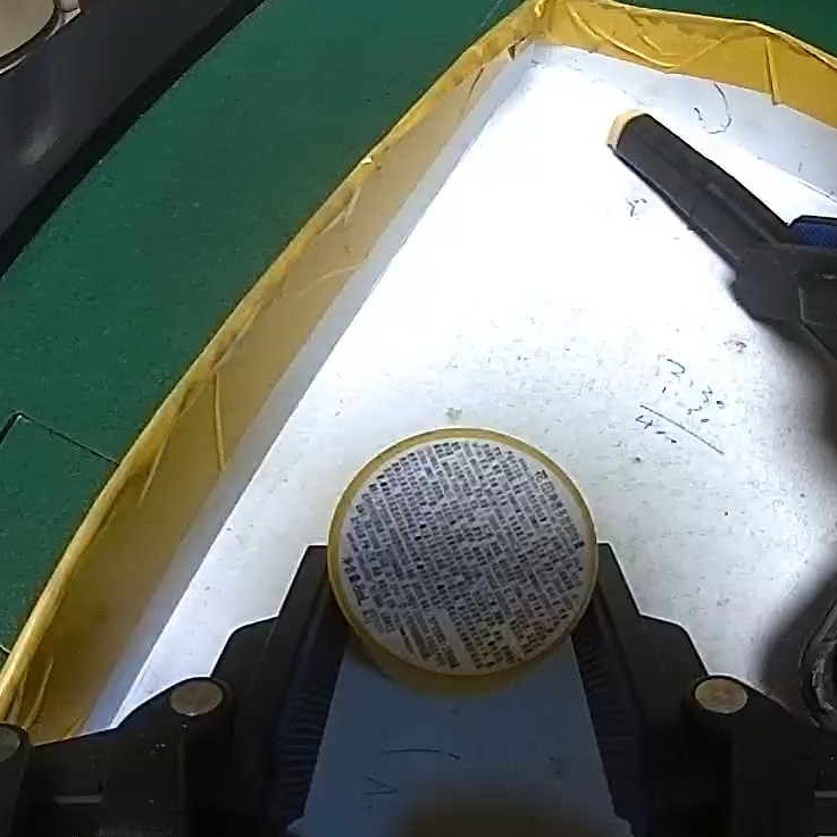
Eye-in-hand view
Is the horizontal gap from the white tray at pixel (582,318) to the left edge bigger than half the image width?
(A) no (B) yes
B
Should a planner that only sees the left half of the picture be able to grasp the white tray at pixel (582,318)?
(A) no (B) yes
A
